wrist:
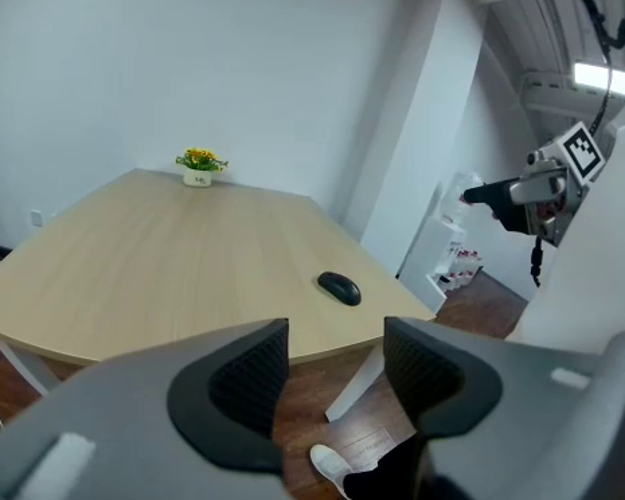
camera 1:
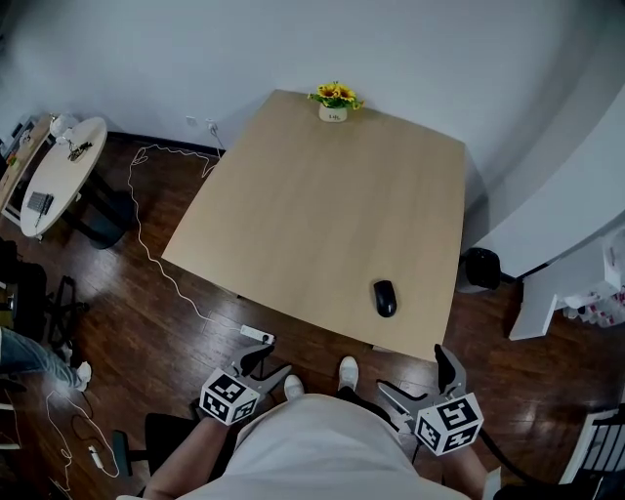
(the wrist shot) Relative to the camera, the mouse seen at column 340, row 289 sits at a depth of 46.0 centimeters.
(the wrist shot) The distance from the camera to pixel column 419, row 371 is 6.7 centimeters.
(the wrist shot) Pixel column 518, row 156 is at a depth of 213.7 centimeters.
